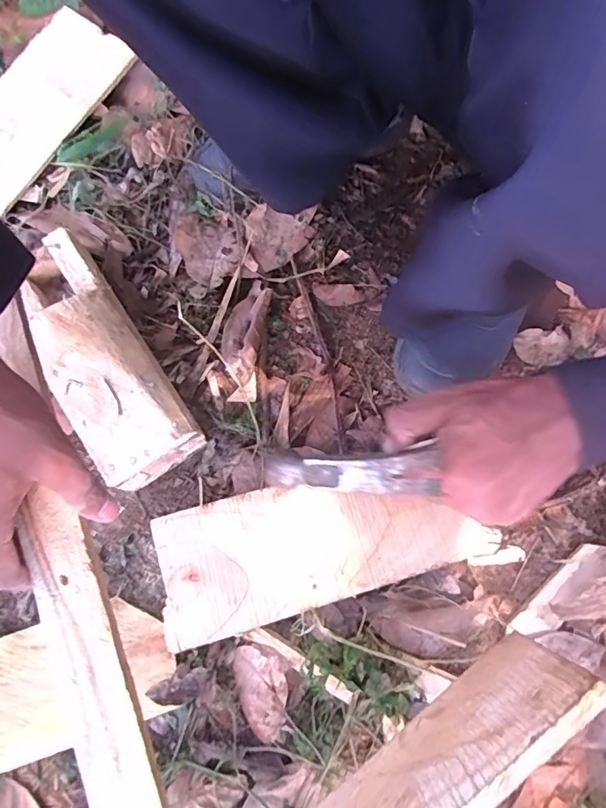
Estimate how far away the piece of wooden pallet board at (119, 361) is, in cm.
49.3
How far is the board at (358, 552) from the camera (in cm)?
47.1
